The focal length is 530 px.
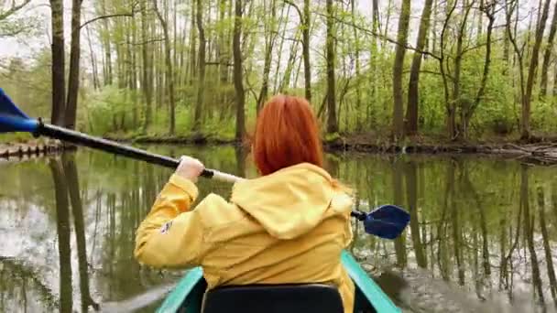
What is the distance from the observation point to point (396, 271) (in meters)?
4.27

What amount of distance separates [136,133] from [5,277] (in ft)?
87.4

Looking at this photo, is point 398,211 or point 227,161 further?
point 227,161

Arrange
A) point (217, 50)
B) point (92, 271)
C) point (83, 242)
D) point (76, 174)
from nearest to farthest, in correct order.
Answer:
point (92, 271) → point (83, 242) → point (76, 174) → point (217, 50)

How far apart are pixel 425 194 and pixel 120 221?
14.4 feet

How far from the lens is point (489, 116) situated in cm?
1731

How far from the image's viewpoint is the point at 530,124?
1744 centimetres

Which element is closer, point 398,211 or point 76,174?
point 398,211

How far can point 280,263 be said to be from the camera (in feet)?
4.73

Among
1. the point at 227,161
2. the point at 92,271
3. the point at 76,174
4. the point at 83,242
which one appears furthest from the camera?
the point at 227,161

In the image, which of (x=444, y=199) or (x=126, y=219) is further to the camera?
(x=444, y=199)

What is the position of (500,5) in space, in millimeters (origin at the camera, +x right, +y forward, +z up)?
(6150, 14617, 4198)

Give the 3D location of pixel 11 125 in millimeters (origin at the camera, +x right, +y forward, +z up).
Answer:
(-1150, 2273, 132)

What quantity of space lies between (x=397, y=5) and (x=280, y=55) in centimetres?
966

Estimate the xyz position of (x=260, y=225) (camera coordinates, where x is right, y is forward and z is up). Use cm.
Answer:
(-5, 138, -18)

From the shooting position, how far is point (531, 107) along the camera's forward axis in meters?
17.6

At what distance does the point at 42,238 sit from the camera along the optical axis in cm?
514

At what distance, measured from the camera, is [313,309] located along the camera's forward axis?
58.1 inches

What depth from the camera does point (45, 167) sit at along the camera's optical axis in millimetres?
11891

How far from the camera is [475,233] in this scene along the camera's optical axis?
5344mm

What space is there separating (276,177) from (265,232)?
0.15 meters

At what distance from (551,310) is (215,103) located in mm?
25345

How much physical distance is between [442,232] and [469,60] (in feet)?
42.8
